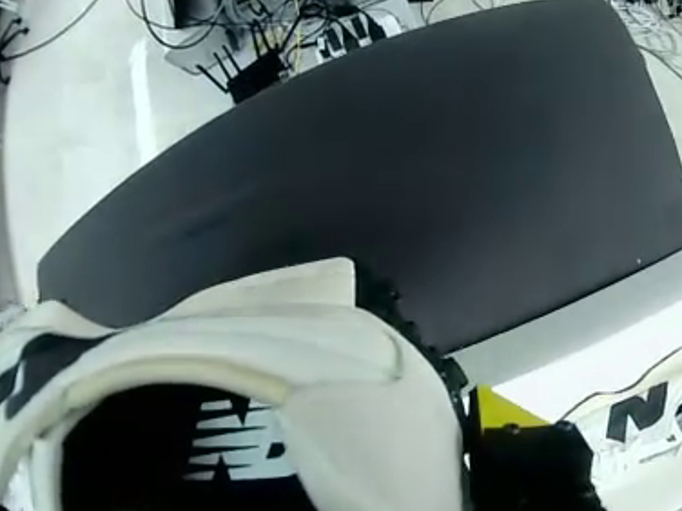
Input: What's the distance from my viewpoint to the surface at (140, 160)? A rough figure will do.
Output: 1405 mm
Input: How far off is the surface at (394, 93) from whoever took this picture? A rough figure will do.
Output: 440 mm
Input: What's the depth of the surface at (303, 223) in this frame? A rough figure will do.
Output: 481 mm
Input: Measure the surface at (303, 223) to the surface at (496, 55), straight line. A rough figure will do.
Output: 323 mm
